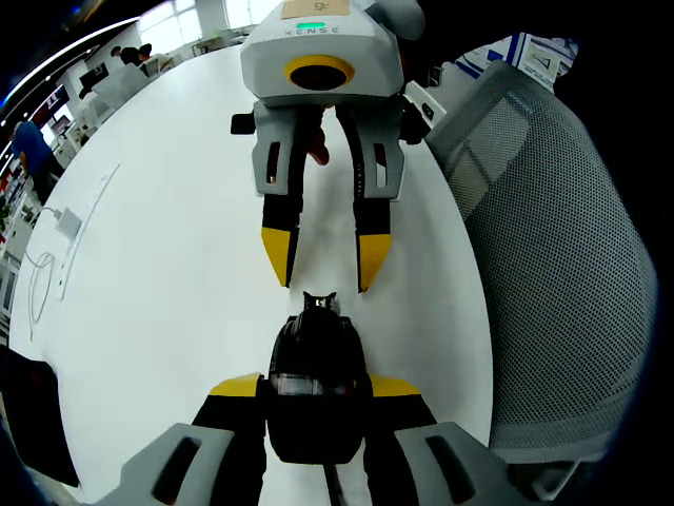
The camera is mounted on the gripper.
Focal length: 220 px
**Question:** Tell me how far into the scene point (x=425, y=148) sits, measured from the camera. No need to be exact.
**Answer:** 27 centimetres.

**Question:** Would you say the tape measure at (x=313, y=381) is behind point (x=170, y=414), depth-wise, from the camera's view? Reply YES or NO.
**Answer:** NO.

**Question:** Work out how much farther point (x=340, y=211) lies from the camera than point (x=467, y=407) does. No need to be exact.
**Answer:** 8 centimetres.

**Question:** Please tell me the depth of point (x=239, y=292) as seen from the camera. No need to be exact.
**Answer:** 18 centimetres.

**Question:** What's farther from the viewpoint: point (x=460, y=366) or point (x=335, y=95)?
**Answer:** Point (x=460, y=366).

